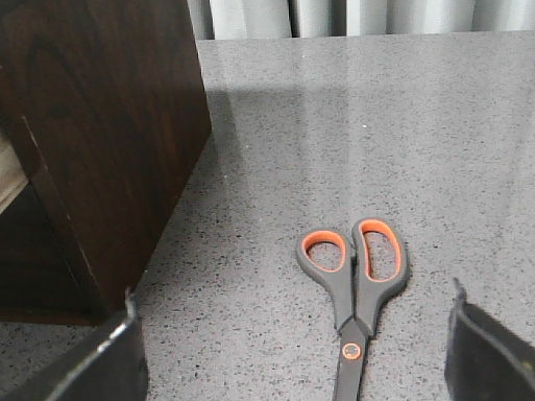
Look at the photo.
Give the horizontal offset in the image from the fingertips to the scissors at x=358, y=293. (Unit: m) No need to be exact.
0.04 to the right
Robot self-check: advance 0.08 metres in gripper direction; still short of the scissors at x=358, y=293? True or false?
True
